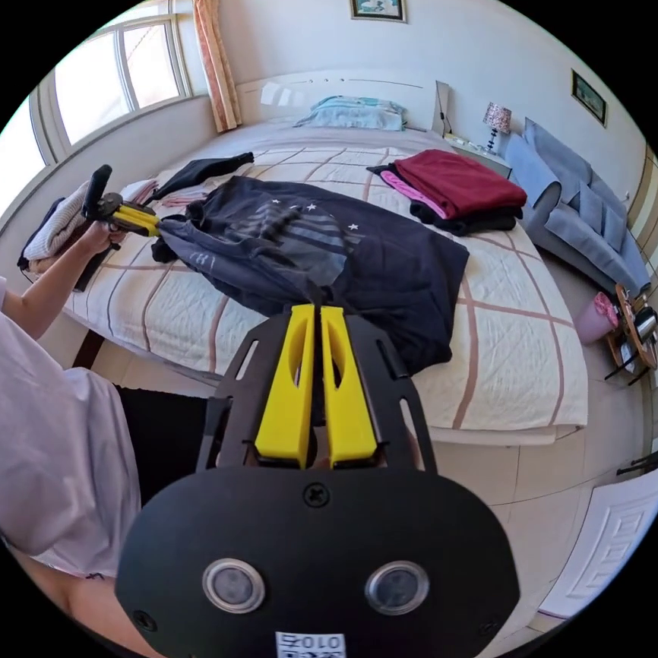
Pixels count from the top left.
The real-world distance between point <207, 290> and point <273, 431> is approximately 34.0 cm.
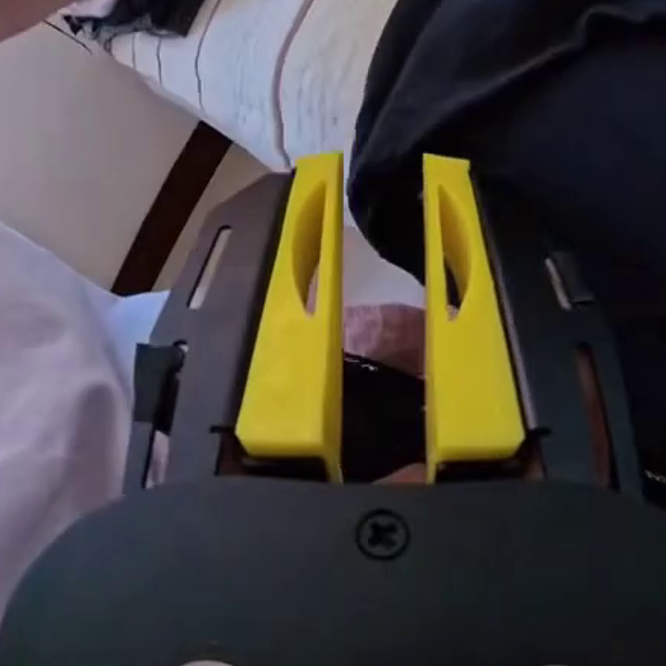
The real-world distance between point <634, 355> and point <557, 84> is approximately 11.8 cm.
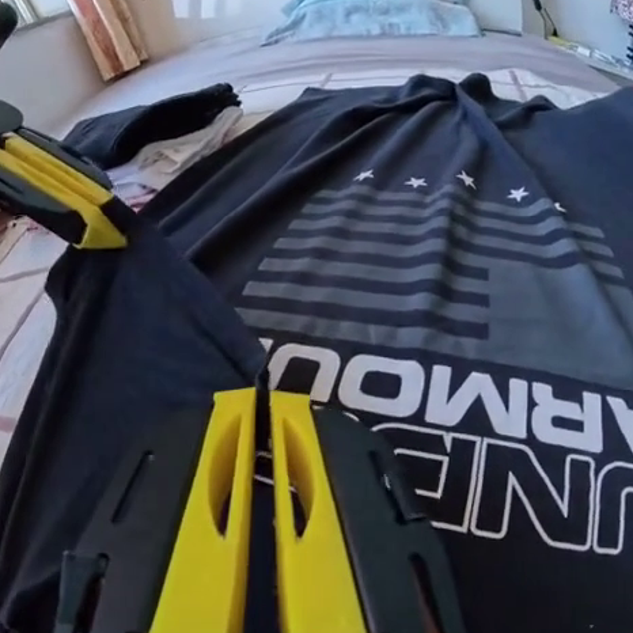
The real-world distance between point <481, 174> and point <549, 431> is approximately 27.6 cm.
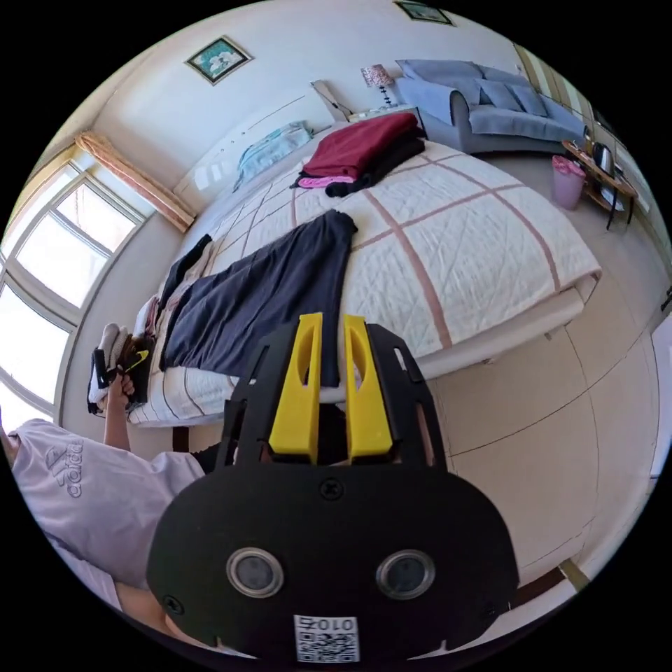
The real-world distance between point <178, 290> and point <397, 171> is approximately 82.7 cm.
